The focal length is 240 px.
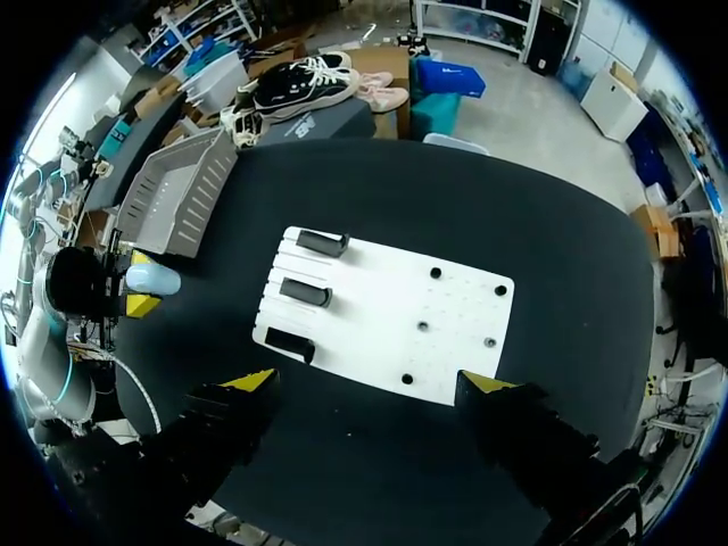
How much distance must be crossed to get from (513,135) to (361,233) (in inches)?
61.25

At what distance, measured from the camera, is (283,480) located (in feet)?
0.801

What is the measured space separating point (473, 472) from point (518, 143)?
5.457 feet

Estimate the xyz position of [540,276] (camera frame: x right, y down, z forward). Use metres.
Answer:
(0.221, -0.011, 0.252)

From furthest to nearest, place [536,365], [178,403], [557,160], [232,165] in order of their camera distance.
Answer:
[557,160], [232,165], [178,403], [536,365]

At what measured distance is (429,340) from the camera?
251mm

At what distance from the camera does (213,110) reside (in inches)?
39.98

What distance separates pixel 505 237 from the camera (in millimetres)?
269

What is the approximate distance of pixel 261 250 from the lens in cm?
31.4

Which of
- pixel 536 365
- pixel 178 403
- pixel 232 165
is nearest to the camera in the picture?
pixel 536 365

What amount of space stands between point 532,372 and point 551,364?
0.100 ft

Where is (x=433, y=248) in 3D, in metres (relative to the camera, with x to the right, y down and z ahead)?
(0.078, -0.045, 0.279)

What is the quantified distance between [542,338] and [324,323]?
269 millimetres

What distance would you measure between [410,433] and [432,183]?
320mm

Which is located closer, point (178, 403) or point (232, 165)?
point (178, 403)

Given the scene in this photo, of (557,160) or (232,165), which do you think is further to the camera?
(557,160)

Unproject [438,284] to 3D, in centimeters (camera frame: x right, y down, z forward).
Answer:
(7.8, -0.1, 26.2)

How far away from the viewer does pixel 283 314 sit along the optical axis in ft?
0.924

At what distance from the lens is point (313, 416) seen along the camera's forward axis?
0.852ft

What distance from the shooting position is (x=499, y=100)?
1202 millimetres

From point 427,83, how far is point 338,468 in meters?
1.369

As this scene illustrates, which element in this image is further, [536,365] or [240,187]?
[240,187]

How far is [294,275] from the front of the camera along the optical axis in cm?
28.9
